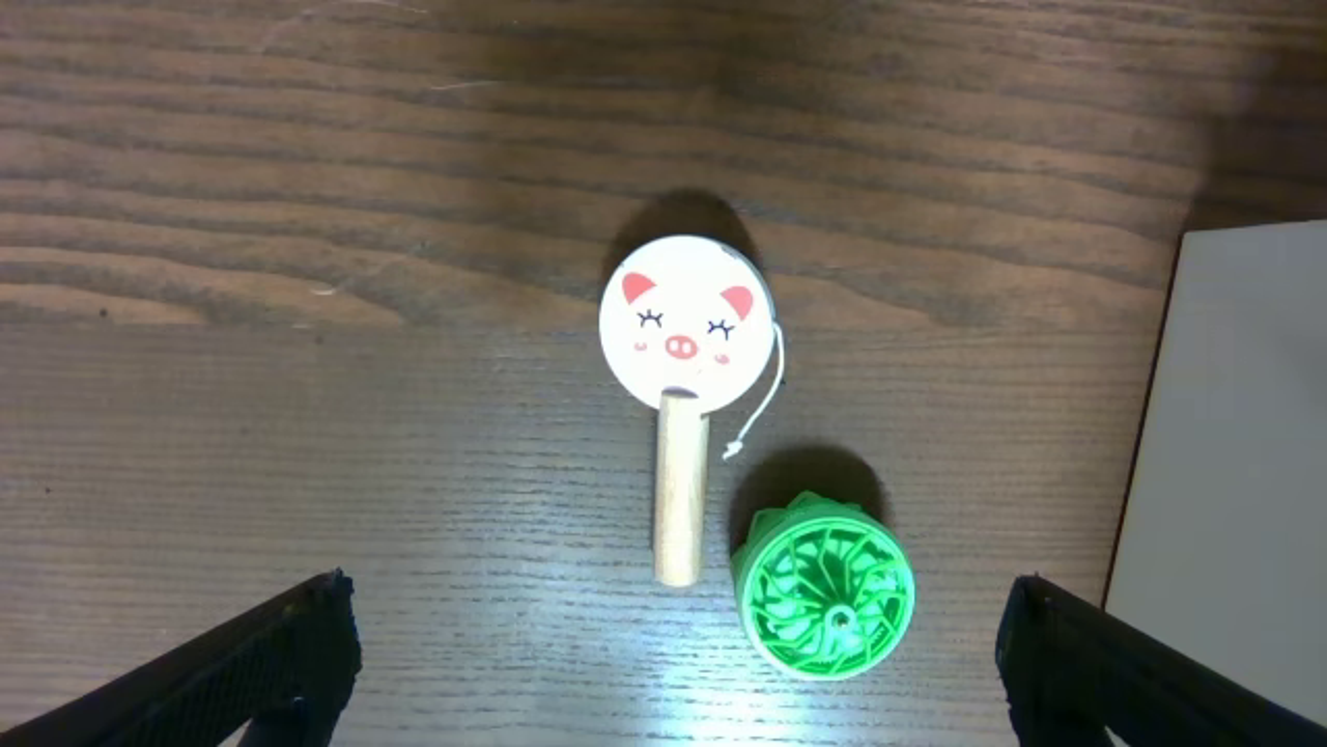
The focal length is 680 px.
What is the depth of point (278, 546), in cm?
21.3
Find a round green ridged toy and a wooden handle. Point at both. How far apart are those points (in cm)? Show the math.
Round green ridged toy: pixel (822, 571), depth ≈ 19.1 cm
Wooden handle: pixel (685, 424), depth ≈ 19.1 cm
Gap across the image ≈ 5.7 cm
Depth gap = 19.1 - 19.1 = 0.0 cm
Total distance = √(gap across the image² + depth gap²) = √(5.7² + 0.0²) = 5.7 cm
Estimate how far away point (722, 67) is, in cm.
19.6
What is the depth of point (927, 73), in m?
0.20
